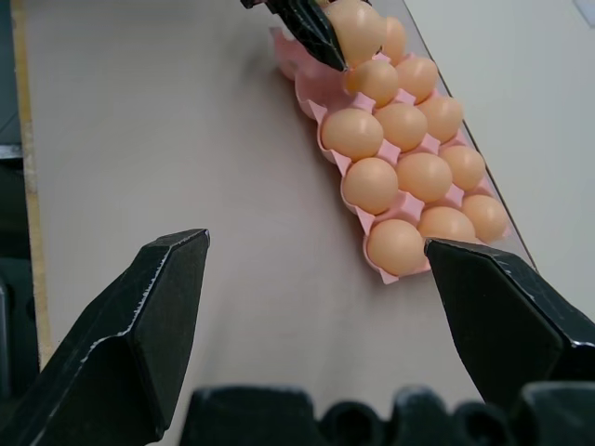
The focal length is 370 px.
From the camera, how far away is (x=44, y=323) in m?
0.195

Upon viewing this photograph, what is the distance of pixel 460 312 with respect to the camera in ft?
0.284

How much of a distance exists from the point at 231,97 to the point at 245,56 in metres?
0.049

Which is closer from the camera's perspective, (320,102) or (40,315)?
(40,315)

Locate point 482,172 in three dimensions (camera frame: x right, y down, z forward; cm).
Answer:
(15.2, -4.1, 29.5)

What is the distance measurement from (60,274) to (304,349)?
0.149 m

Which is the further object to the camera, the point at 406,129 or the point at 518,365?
the point at 406,129

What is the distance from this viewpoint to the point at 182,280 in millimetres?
80

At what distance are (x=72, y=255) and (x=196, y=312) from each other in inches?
6.23

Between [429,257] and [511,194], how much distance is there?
1.017 feet

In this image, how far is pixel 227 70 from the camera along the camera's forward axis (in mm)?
301

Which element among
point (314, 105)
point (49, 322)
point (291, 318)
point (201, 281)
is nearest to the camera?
point (201, 281)

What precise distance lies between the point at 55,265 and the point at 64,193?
0.046 meters

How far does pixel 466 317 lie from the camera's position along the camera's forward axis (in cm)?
8.4

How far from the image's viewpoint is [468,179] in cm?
29.1

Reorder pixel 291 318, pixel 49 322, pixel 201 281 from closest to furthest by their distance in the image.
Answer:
1. pixel 201 281
2. pixel 49 322
3. pixel 291 318

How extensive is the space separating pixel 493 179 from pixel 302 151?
0.645 feet

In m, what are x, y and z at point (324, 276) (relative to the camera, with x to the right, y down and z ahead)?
(0.022, 0.037, 0.256)

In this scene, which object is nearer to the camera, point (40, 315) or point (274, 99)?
point (40, 315)

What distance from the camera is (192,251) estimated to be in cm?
8.9

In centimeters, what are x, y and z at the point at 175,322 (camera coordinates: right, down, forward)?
(-2.4, 2.1, 7.5)

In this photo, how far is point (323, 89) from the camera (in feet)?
0.986

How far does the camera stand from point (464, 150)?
29.5cm
